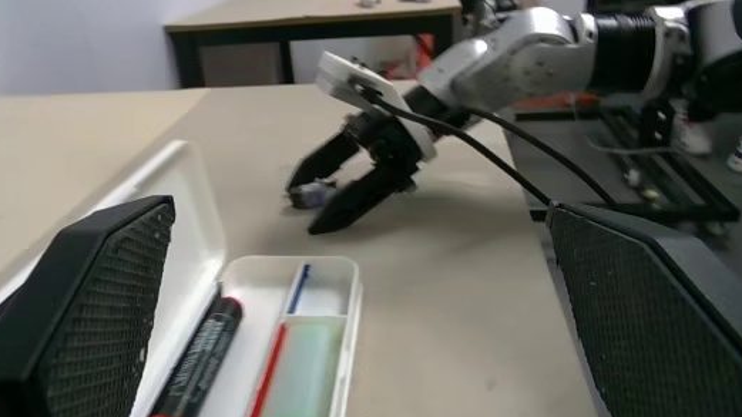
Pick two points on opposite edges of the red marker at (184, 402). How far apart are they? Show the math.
True span ≈ 2.0 cm
Endpoints: (163, 392), (200, 410)
Span in pixels = √((200 − 163)² + (410 − 392)²) = 41 px
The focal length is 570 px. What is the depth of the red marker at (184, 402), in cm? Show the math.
Distance from the camera = focal length × true span / span in pixels = 570 × 2.0 / 41 = 27.8 cm
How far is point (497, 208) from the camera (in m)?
0.432
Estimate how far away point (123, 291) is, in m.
0.078
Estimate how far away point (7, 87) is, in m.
0.867
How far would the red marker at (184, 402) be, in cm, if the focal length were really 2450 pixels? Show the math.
Distance from the camera = focal length × true span / span in pixels = 2450 × 2.0 / 41 = 119.5 cm
